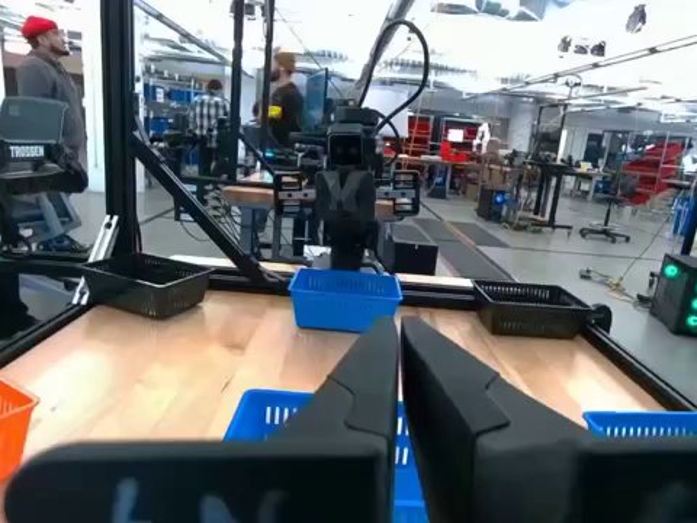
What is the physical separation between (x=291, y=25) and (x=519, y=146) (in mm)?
3020

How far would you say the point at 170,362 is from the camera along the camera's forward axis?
1.718 feet

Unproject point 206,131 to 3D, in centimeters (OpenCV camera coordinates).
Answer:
(-70.7, -65.2, 234.9)

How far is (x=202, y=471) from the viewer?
3.4 cm

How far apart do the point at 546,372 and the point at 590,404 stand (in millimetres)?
72

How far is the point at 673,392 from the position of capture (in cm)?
51.6

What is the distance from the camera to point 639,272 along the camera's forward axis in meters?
4.563

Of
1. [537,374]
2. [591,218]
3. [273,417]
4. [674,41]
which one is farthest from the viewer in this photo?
[591,218]

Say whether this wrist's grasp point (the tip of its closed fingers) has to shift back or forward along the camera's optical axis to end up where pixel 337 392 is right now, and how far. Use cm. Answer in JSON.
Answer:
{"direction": "back", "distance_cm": 4.1}

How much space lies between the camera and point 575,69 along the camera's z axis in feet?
16.863

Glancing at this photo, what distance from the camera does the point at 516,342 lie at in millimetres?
662

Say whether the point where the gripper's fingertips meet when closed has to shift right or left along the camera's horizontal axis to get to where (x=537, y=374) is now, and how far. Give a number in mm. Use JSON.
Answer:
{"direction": "right", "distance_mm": 222}

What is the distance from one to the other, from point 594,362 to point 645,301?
3820mm

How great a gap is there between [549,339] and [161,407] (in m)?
0.530

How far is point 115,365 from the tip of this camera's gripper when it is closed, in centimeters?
48.5

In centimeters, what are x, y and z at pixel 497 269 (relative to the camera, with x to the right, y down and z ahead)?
(137.5, 7.2, 428.5)

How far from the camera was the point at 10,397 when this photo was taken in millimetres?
351

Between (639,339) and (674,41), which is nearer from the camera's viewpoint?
(639,339)

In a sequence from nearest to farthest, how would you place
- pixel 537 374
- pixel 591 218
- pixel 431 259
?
pixel 537 374 < pixel 431 259 < pixel 591 218

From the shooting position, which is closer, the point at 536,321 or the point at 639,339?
the point at 536,321

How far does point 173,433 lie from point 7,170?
62.6cm

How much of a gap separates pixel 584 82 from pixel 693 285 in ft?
10.016

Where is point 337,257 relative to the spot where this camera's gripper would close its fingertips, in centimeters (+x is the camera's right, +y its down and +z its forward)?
(-3.0, -2.4, 64.1)

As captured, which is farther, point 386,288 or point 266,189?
point 266,189

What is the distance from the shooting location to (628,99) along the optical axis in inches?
202.96

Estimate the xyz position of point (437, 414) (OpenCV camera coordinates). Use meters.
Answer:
(0.015, 0.026, 0.079)

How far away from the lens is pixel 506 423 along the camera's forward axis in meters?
0.060
